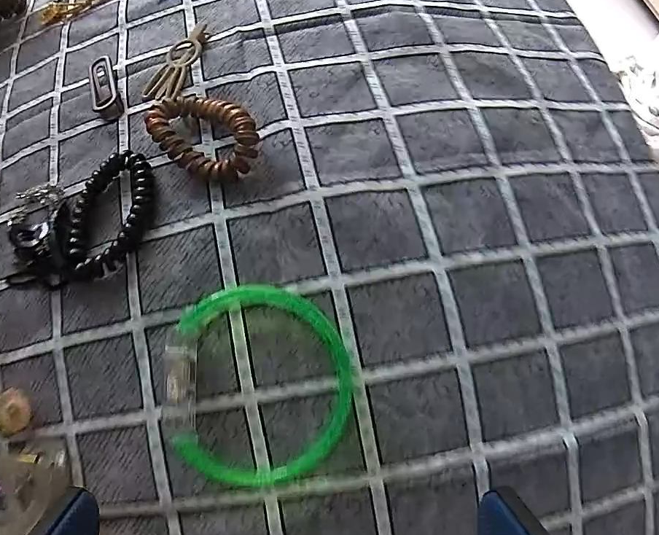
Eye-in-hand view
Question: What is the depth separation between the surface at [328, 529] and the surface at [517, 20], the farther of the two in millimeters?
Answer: About 80 mm.

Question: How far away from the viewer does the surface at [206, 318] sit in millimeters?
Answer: Looks like 180 mm.

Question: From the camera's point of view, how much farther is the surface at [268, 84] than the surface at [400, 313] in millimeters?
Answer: That's about 34 mm.

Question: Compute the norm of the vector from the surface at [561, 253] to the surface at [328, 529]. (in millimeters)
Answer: Roughly 158 mm.

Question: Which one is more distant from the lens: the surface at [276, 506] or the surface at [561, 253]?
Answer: The surface at [561, 253].

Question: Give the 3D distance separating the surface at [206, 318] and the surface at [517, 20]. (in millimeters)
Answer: About 254 mm, straight-line.

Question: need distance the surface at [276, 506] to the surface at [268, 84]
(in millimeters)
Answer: Just about 197 mm.

